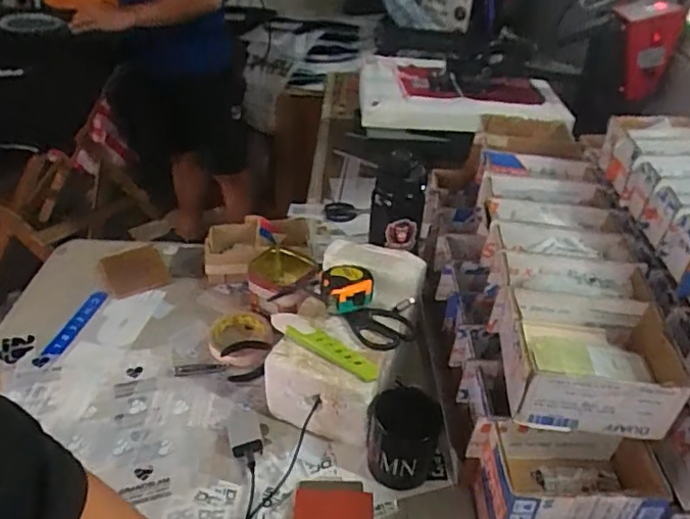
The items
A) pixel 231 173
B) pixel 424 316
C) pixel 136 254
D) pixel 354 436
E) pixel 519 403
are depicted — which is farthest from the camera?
pixel 231 173

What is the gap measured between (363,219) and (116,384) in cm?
59.5

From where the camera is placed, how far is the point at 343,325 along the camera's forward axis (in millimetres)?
765

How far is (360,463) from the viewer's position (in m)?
0.724

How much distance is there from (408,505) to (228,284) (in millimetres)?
483

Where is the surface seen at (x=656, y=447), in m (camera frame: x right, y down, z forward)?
(0.342, 0.207, 0.635)

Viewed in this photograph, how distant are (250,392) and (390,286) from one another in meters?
0.248

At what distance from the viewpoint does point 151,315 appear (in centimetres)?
97.1

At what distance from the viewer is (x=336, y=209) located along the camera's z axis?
129.0 centimetres

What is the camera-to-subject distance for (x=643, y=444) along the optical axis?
0.634m

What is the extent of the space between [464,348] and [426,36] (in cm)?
102.8

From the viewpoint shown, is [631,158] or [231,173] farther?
[231,173]

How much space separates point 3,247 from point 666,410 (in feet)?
6.527

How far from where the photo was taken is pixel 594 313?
0.666 meters

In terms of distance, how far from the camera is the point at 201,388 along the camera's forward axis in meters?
0.812

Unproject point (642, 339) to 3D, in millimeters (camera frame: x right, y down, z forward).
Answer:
(341, 92, 663)

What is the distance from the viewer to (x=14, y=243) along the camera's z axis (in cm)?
190.5

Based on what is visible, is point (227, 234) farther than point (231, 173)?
No

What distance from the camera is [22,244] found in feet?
6.242

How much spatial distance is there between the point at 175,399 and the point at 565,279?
0.539 metres

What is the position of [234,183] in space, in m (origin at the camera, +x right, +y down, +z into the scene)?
(-0.406, -0.279, 2.123)

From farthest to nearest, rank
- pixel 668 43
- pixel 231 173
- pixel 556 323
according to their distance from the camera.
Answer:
pixel 231 173 > pixel 668 43 > pixel 556 323

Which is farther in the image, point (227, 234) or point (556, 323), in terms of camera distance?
point (227, 234)
